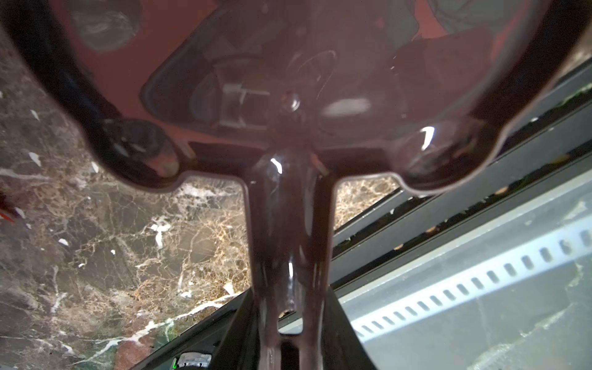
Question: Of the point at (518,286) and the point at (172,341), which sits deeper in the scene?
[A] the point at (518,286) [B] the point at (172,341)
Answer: [B] the point at (172,341)

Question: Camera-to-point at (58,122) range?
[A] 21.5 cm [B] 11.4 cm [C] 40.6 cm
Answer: [B] 11.4 cm

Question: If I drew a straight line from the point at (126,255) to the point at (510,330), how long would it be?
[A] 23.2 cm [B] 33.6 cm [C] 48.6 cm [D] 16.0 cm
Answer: [B] 33.6 cm

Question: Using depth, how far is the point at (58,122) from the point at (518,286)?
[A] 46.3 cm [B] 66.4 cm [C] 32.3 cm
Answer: [C] 32.3 cm

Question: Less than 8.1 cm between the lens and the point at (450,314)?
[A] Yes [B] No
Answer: [B] No

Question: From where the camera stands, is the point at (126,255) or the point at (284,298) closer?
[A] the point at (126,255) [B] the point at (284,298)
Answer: [B] the point at (284,298)

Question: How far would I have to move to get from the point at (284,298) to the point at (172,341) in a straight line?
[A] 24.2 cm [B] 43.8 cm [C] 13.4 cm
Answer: [A] 24.2 cm

